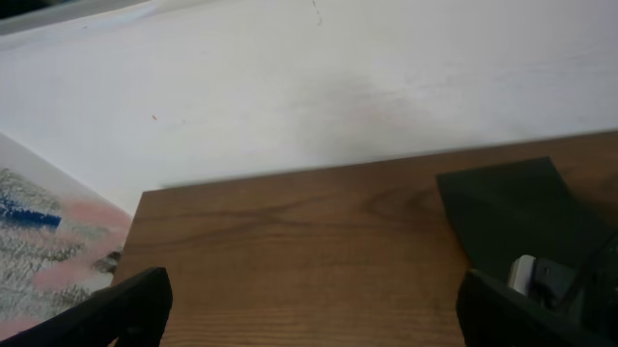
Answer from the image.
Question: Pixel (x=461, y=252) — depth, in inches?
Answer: The depth is 20.1 in.

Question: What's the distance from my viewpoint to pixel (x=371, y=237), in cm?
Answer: Its depth is about 56.0 cm.

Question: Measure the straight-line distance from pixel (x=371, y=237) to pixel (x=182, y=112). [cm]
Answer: 43.2 cm

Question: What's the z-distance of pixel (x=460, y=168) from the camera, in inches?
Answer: Approximately 23.5 in.

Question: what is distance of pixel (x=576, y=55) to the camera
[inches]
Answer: It's 19.0 in away.

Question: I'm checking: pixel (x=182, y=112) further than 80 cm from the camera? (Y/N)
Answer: N.

